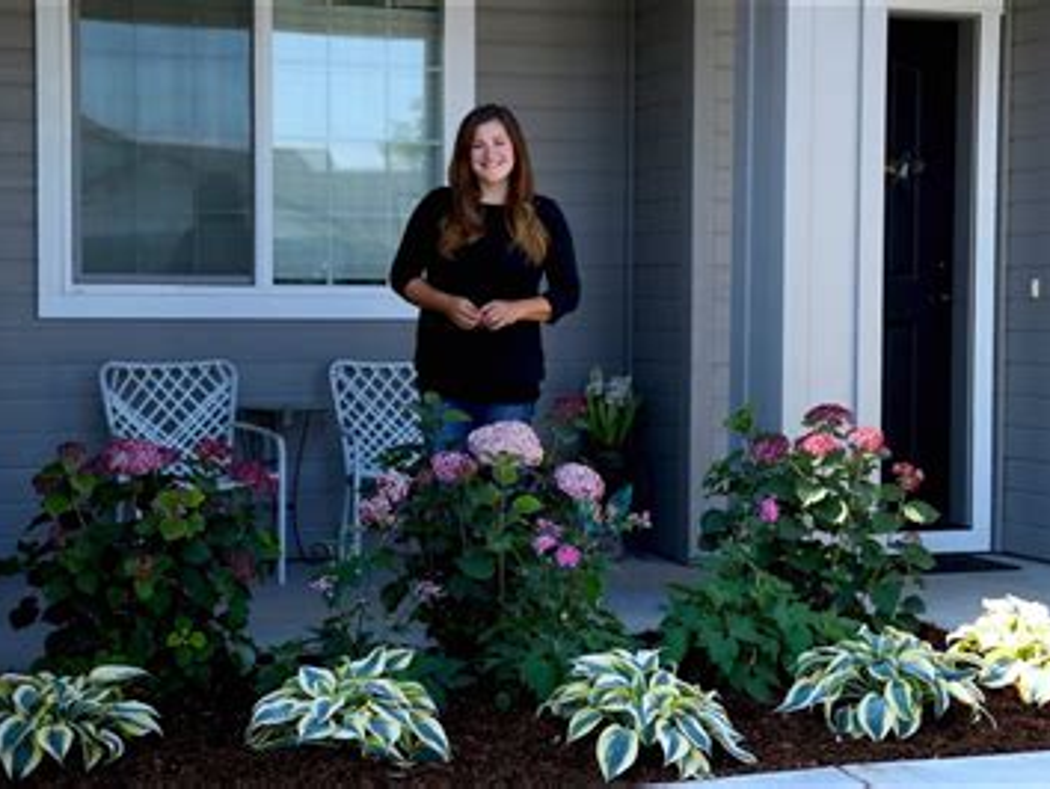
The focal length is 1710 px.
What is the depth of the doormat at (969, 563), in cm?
627.3
